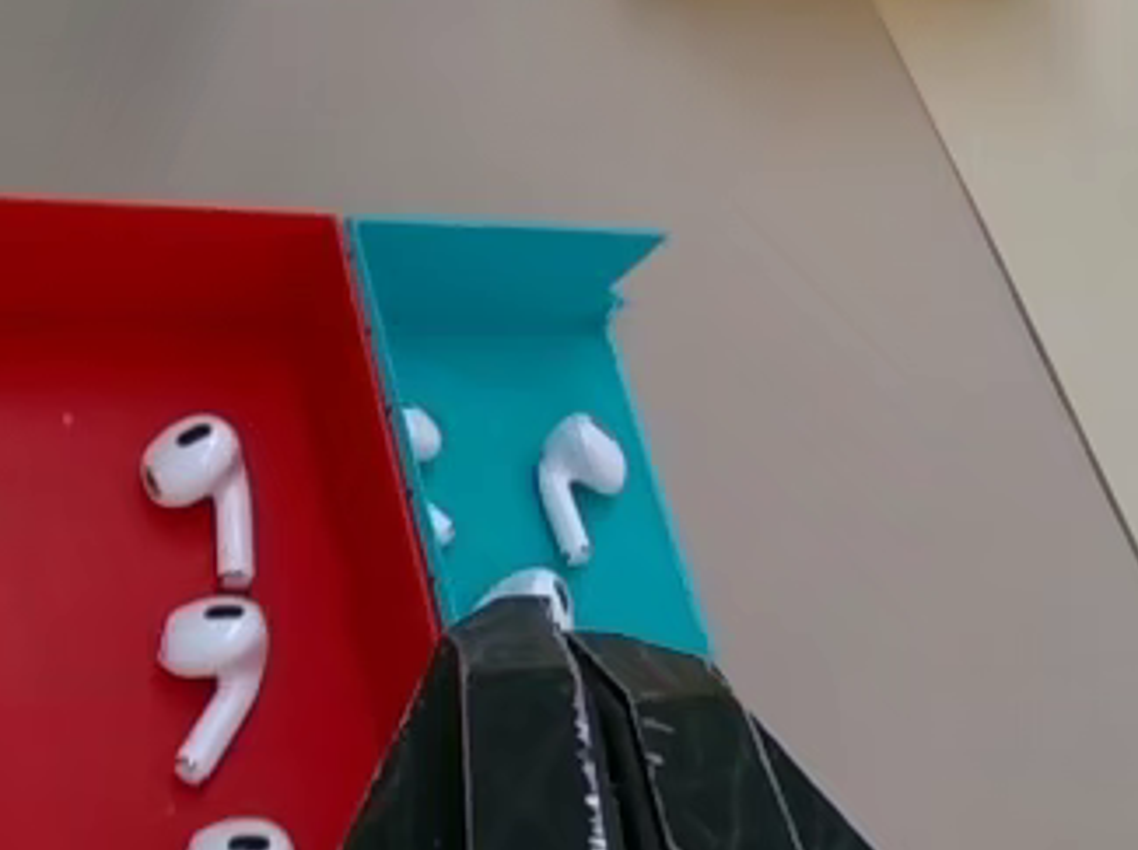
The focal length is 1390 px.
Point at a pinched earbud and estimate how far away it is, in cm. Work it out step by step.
Location: (215, 638)
Edge pixels: (213, 599), (213, 771)
Span in pixels = 771 − 599 = 172 px
Physical span ≈ 2.9 cm
Distance = focal length × physical span / span in pixels = 1390 × 2.9 / 172 = 23.4 cm
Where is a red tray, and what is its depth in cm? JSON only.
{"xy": [68, 330], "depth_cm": 25.5}
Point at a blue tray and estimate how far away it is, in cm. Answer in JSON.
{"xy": [488, 313], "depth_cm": 29.2}
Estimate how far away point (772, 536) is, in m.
0.303
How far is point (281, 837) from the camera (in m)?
0.220
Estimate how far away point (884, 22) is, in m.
0.406
